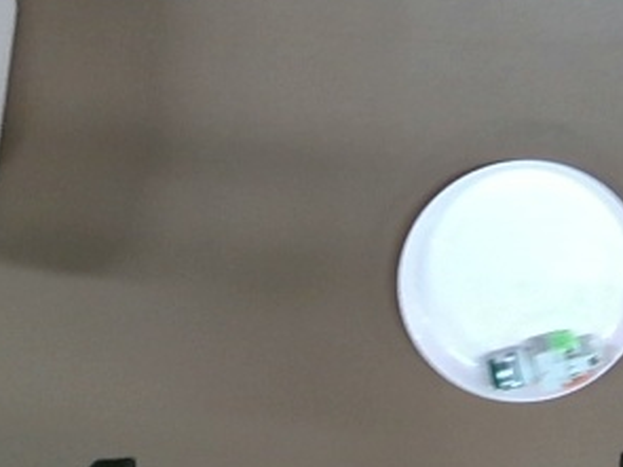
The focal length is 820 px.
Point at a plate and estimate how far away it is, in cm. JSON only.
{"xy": [524, 277], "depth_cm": 62.0}
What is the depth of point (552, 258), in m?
0.617
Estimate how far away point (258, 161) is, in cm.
61.0
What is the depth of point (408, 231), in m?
0.618
